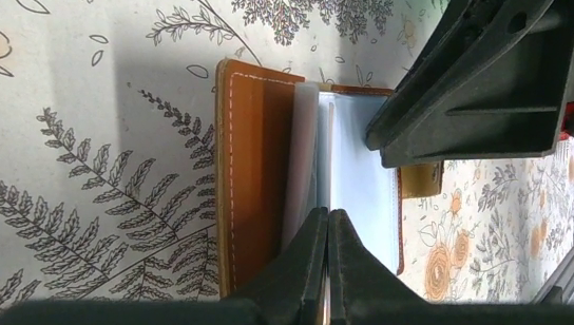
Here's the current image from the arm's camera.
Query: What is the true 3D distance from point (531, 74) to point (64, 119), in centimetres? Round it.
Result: 18 cm.
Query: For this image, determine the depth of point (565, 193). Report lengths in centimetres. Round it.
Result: 60 cm.
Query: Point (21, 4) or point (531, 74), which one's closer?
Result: Point (21, 4).
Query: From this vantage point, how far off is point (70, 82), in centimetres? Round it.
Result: 13 cm.
